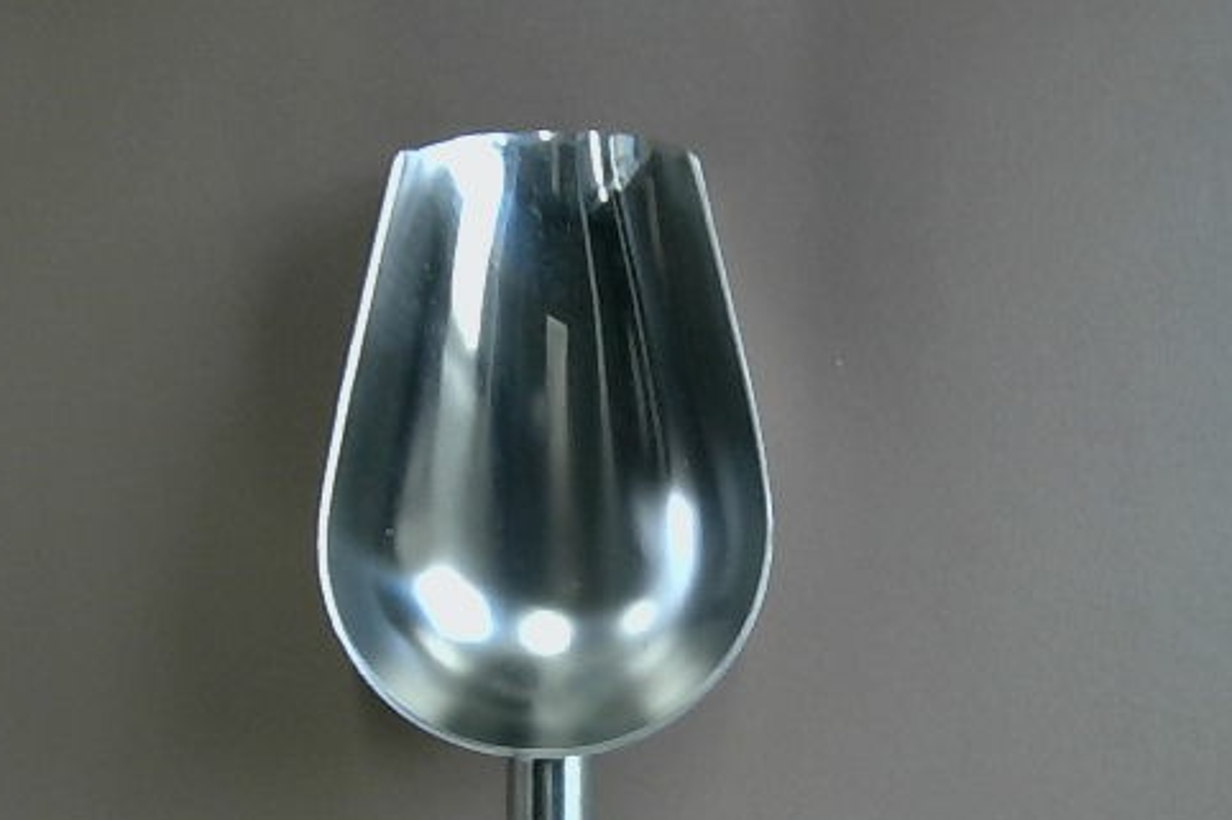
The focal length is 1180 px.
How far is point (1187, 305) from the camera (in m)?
0.284
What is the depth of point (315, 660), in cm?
29.4
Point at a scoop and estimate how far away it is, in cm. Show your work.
Position in the image: (548, 522)
Edges: (338, 636), (745, 636)
Apparent size = 745 - 338 = 407 px
Physical size ≈ 8.8 cm
Distance from the camera = focal length * physical size / apparent size = 1180 * 8.8 / 407 = 25.5 cm
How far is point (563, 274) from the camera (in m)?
0.271
